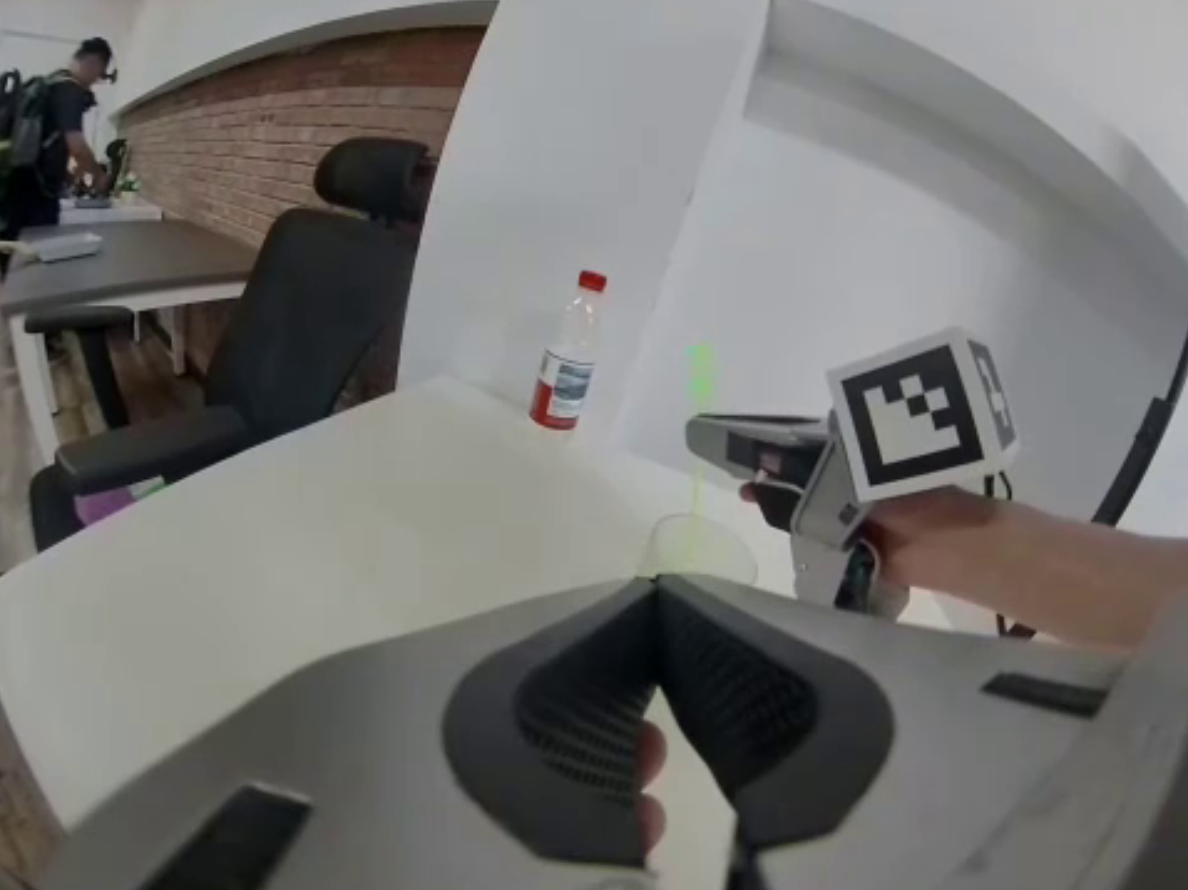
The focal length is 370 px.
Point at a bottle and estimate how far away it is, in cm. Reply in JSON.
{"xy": [572, 354], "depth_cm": 45.7}
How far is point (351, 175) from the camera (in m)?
0.634
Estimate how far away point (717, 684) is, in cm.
7.6
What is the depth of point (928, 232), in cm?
45.8
